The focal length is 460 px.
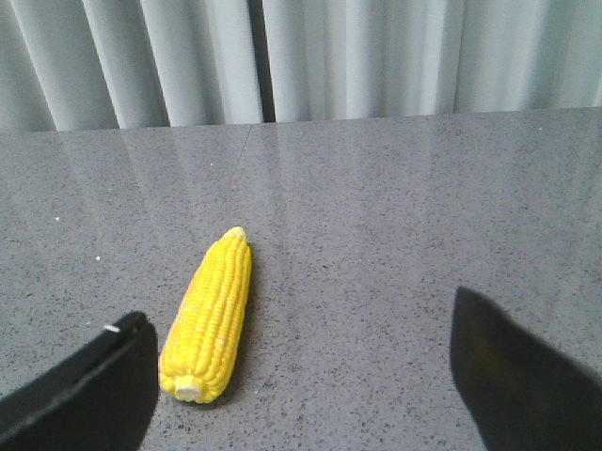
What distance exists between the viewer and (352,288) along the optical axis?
1.351 feet

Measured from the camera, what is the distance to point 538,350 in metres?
0.087

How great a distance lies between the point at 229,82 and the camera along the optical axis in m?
0.728

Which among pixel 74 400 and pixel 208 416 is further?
pixel 208 416

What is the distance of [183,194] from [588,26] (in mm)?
608

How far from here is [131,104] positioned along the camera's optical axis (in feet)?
2.474

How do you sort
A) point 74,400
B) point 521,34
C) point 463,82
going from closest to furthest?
point 74,400 < point 521,34 < point 463,82

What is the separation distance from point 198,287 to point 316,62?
47.2 centimetres

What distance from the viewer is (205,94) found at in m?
0.764

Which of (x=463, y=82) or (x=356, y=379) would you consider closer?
(x=356, y=379)

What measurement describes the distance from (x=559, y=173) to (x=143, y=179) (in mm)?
518

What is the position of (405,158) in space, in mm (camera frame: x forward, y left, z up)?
(615, -143, 75)

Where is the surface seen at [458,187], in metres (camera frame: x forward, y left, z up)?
(0.543, -0.188, 0.032)

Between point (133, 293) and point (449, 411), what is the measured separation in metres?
0.283

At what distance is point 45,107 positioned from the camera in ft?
2.551

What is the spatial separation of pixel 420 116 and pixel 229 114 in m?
0.309

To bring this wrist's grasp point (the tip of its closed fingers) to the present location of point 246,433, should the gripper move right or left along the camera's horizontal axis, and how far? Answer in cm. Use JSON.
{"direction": "left", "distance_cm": 3.6}

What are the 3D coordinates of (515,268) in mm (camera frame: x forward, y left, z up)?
(419, -196, -48)

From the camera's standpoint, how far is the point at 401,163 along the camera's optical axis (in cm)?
60.5

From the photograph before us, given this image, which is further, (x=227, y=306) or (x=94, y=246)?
(x=94, y=246)

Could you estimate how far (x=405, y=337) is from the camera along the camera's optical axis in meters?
0.361

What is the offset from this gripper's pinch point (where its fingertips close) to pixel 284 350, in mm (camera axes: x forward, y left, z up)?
(243, 13, -74)

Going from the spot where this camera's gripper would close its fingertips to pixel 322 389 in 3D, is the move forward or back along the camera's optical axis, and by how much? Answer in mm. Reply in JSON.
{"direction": "forward", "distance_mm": 212}

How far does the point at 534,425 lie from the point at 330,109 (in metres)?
0.704

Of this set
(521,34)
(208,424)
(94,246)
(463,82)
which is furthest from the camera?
(463,82)

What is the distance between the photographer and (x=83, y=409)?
81 mm

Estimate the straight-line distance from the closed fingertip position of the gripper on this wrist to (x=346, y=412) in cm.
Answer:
22.3
